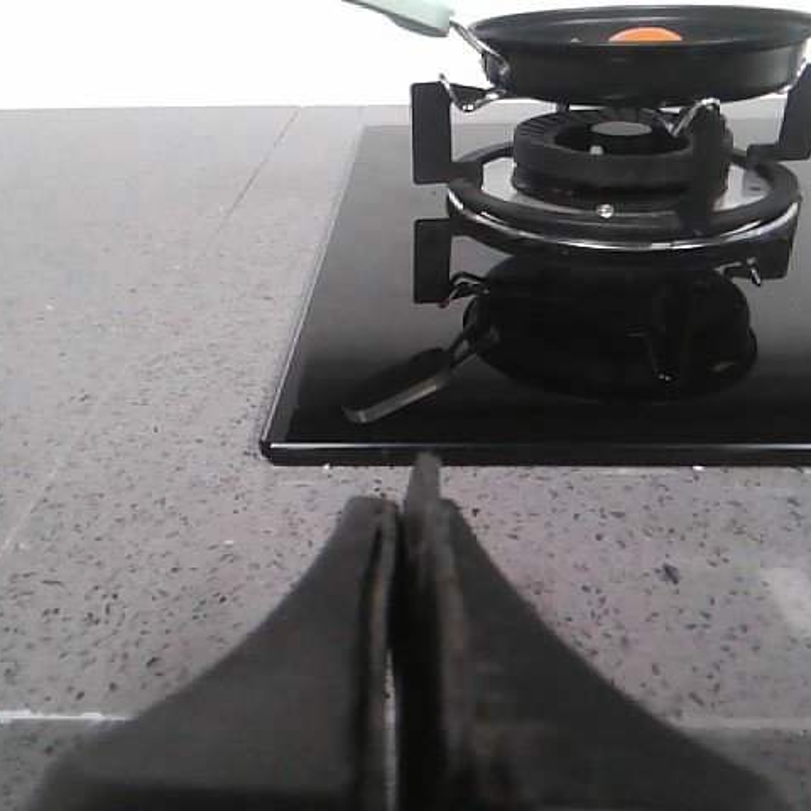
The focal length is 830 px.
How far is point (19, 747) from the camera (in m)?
0.167
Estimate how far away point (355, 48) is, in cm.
67.0
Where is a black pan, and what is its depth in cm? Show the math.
Pixel: (681, 71)
Edges: (486, 59), (802, 54)
Span in pixels = √((802 - 486)² + (59 - 54)²) = 316 px
Real span ≈ 13.4 cm
Distance from the camera = focal length × real span / span in pixels = 830 × 13.4 / 316 = 35.2 cm
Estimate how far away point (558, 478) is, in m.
0.234
